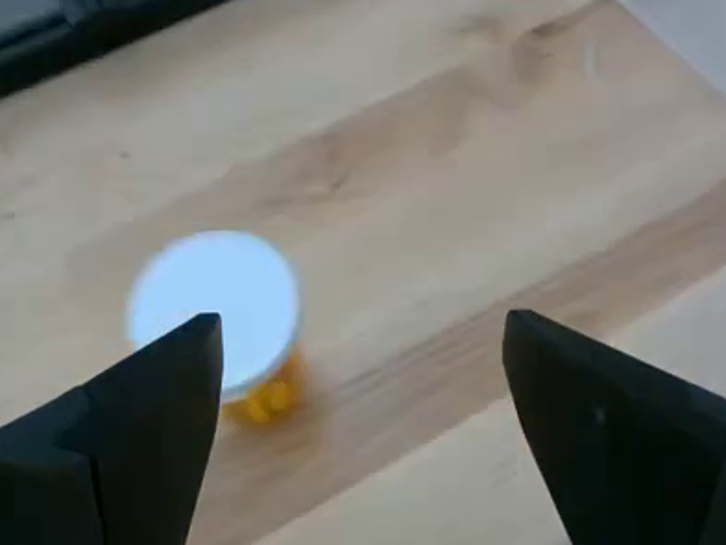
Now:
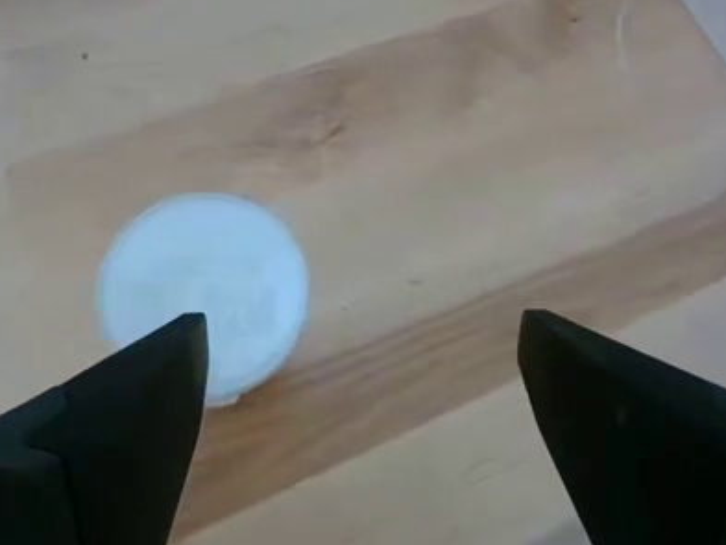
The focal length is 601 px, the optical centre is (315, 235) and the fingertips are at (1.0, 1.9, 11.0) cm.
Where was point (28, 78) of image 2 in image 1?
[79, 179]
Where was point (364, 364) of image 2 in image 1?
[383, 383]
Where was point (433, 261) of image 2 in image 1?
[437, 283]
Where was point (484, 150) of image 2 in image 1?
[476, 180]
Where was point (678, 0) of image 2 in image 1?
[642, 26]
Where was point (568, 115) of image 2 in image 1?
[551, 138]
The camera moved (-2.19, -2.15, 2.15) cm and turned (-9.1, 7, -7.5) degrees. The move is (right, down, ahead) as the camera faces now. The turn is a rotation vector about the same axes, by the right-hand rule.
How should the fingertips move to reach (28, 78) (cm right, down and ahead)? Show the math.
In image 1: (79, 179)
Lens distortion: small
With the camera's turn undone = (79, 179) rotated by (9.1, -7, 7.5) degrees = (-3, 35)
Parallax in y = 35 - 78 = -43 px
Pixels from centre = 35 - 235 = -200 px
Depth = (focal length · move down - pixels from centre · move ahead) / parallax = (601 · (-2.15) - (-200) · 2.15) / (-43) = (-1292.15 - (-430)) / (-43) = -862.15 / (-43) = 20.1 cm
Right of the camera = (x - centre x) · depth / focal length = (28 - 315) · 20.1 / 601 = -9.6 cm
Down from the camera = (y - centre y) · depth / focal length = (78 - 235) · 20.1 / 601 = -5.3 cm
From the fingertips = (right, down, depth) - fingertips = (-9.6, -5.3, 20.1) - (1.0, 1.9, 11.0) = (-10.6, -7.2, 9.1) cm
Between the fingers? no
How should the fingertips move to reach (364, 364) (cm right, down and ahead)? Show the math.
In image 1: (383, 383)
Lens distortion: small
With the camera's turn undone = (383, 383) rotated by (9.1, -7, 7.5) degrees = (295, 287)
Parallax in y = 287 - 364 = -77 px
Pixels from centre = 287 - 235 = 52 px
Depth = (focal length · move down - pixels from centre · move ahead) / parallax = (601 · (-2.15) - 52 · 2.15) / (-77) = (-1292.15 - 111.8) / (-77) = -1403.95 / (-77) = 18.2 cm
Right of the camera = (x - centre x) · depth / focal length = (364 - 315) · 18.2 / 601 = 1.5 cm
Down from the camera = (y - centre y) · depth / focal length = (364 - 235) · 18.2 / 601 = 3.9 cm
From the fingertips = (right, down, depth) - fingertips = (1.5, 3.9, 18.2) - (1.0, 1.9, 11.0) = (0.5, 2.0, 7.2) cm
Between the fingers? no
